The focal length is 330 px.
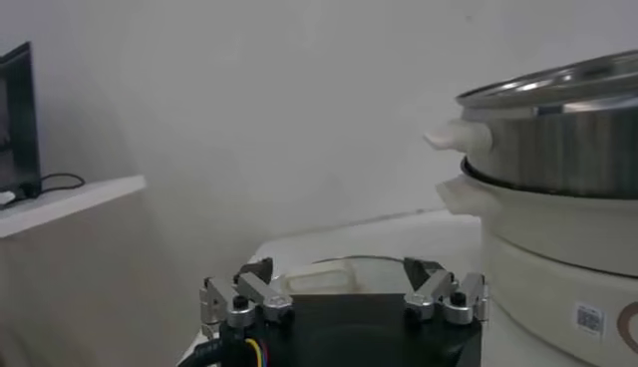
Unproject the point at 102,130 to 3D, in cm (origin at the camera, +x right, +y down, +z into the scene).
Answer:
(-47.9, -12.3, 70.6)

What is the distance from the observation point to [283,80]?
0.619m

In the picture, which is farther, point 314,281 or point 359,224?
point 359,224

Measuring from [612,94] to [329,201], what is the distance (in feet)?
1.688

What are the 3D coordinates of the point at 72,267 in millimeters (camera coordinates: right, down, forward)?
(-634, 205, 822)

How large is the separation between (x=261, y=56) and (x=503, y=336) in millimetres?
569

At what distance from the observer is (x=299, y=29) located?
59.0 centimetres

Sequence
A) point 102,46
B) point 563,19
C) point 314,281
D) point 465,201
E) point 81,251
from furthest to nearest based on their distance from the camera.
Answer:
point 81,251 → point 102,46 → point 563,19 → point 314,281 → point 465,201

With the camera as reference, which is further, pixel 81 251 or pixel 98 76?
pixel 81 251

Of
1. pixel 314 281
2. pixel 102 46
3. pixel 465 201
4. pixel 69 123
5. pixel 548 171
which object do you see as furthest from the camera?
pixel 69 123

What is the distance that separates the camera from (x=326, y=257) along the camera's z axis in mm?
552

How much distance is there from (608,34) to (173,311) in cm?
103.9

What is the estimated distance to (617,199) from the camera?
0.656ft

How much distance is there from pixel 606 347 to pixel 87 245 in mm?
962

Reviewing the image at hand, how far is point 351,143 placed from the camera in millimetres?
632

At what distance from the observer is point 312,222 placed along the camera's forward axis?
68.9 centimetres

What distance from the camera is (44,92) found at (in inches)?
27.77

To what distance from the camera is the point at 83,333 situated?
2.879ft

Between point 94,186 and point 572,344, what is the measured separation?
58.8 centimetres

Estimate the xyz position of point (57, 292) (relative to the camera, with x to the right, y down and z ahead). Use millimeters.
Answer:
(-698, 279, 853)

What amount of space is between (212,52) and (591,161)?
61.6 centimetres

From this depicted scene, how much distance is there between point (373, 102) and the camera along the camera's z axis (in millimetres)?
605

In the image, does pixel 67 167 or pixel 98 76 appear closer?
pixel 98 76
